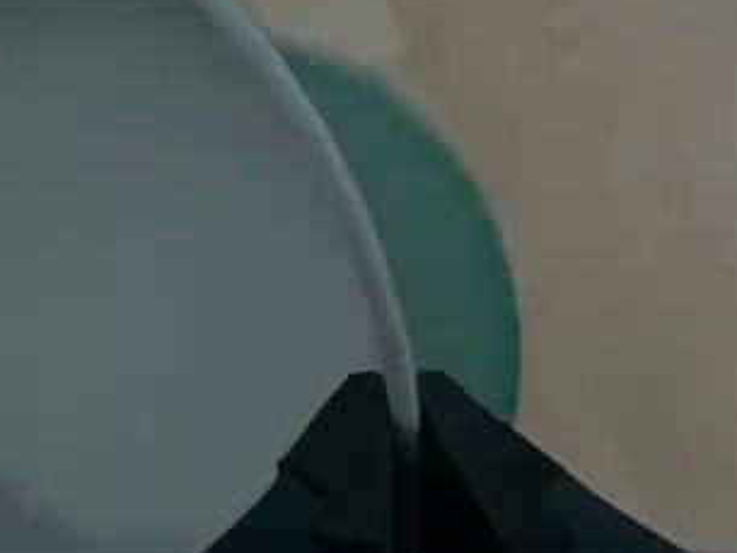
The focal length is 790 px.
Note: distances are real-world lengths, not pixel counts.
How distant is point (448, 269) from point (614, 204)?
97 mm

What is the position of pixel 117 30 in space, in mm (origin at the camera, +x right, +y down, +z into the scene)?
(-38, -37, 116)

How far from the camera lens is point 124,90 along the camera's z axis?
121 mm

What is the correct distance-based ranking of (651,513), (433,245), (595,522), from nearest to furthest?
(595,522) < (433,245) < (651,513)

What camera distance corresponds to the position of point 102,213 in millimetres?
131

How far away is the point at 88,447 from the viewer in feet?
0.472

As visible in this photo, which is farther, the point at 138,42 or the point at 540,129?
the point at 540,129

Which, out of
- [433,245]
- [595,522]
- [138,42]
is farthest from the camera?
[433,245]

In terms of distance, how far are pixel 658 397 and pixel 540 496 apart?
204mm

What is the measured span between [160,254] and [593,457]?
17.6 cm

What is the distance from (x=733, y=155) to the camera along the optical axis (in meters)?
0.270

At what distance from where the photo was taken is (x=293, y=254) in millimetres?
125

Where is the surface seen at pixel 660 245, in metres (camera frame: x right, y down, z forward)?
(0.096, -0.011, 0.267)

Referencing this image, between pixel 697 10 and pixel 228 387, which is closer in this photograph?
pixel 228 387

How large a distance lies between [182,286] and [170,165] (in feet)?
0.069

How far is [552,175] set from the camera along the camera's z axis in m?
0.274

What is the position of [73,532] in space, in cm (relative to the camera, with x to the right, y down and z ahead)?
(-5.7, 4.9, 14.6)

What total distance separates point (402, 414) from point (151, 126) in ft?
0.209

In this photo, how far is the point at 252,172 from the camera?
0.121 m

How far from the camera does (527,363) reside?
0.865 ft

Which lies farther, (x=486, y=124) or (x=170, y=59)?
(x=486, y=124)

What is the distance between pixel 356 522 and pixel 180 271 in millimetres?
77

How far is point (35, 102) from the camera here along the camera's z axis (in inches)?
4.92
